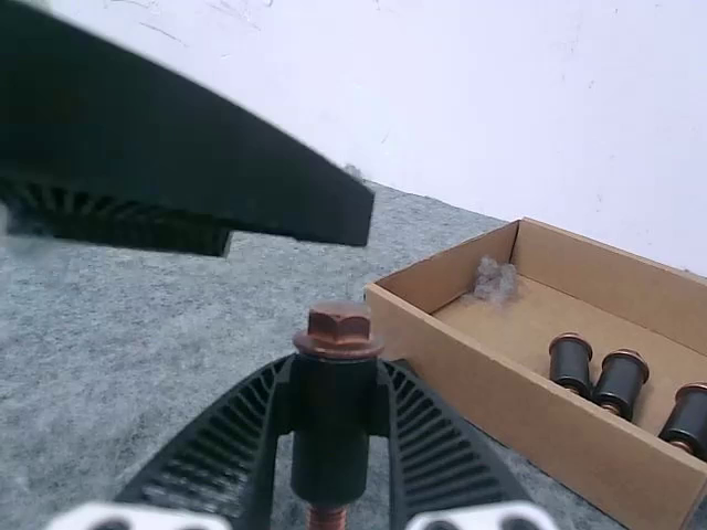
From the copper bolt at [338, 329], how far is the white wall at [443, 87]?
Answer: 40.2 cm
Guess how far pixel [418, 432] is from the lens.
Answer: 9.4 cm
I want to know how far the black sleeve at [328, 437] is from the camera.
Answer: 11.5 cm
How far into the scene is the copper bolt at [338, 329], counting from the camera?
Answer: 11.1 cm
Tell me: the white wall at [443, 87] or pixel [446, 437], which is nearer the camera?
Answer: Pixel [446, 437]
what is distance of pixel [583, 394] to the camera
Answer: 22.7 cm
